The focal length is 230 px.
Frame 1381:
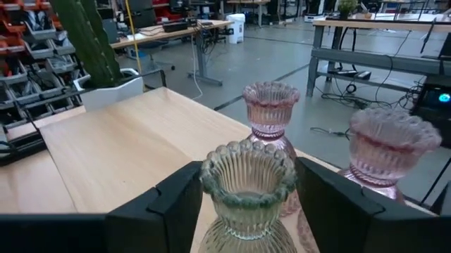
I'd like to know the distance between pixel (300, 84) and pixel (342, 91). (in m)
Pixel (300, 84) and pixel (342, 91) are 0.52 meters apart.
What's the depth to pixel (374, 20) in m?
The scene depth at pixel (374, 20) is 2.09 meters.
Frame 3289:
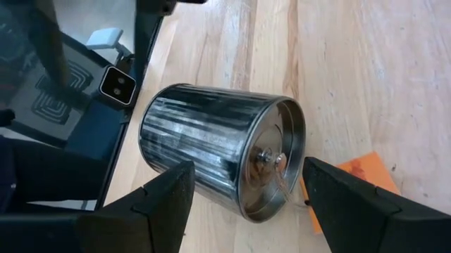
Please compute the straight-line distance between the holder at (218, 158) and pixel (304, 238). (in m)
The Euclidean distance from the holder at (218, 158) to pixel (304, 238) measures 0.08 meters.
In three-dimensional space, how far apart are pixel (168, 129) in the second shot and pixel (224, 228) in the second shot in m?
Between pixel (168, 129) in the second shot and pixel (224, 228) in the second shot, the distance is 0.09 meters.
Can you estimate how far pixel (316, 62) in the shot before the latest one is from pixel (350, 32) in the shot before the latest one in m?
The vector from pixel (350, 32) in the shot before the latest one to pixel (316, 62) in the shot before the latest one has a length of 0.89 meters.
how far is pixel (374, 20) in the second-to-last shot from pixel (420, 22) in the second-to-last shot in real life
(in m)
The distance from pixel (420, 22) in the second-to-last shot to pixel (374, 20) in the second-to-last shot is 0.35 meters.
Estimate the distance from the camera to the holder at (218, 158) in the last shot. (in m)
Relative to the camera, the holder at (218, 158) in the last shot sits at a depth of 0.12 meters.
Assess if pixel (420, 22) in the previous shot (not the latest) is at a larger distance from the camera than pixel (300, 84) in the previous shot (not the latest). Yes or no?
No.
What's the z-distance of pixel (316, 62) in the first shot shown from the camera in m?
The photo places pixel (316, 62) in the first shot shown at a depth of 2.63 meters.
